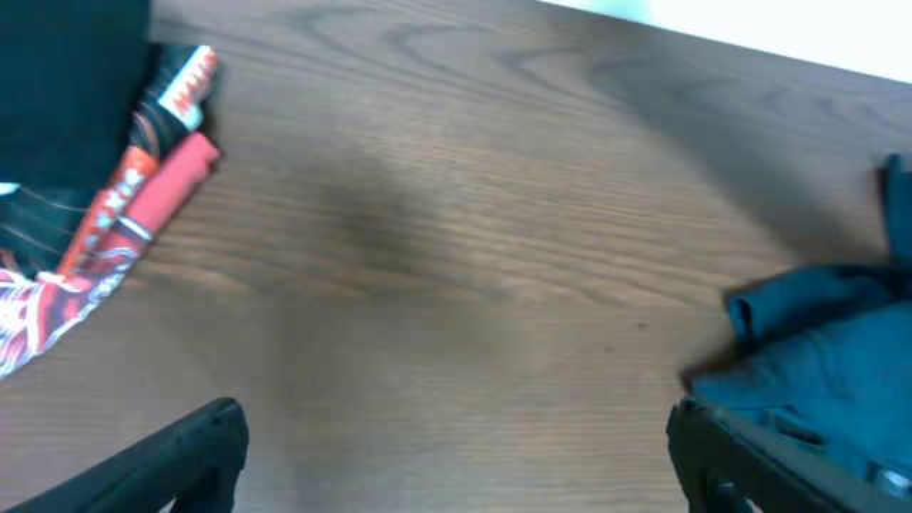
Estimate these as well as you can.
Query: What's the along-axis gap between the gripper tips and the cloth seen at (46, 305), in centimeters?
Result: The cloth seen at (46, 305): 14 centimeters.
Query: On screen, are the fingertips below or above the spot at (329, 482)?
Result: The fingertips appear above the spot at (329, 482) in the camera image.
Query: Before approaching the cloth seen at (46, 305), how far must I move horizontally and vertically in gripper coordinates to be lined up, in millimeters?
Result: Move 223 millimeters to the left and 60 millimeters down.
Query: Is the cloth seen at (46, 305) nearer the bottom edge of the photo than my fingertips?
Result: No.
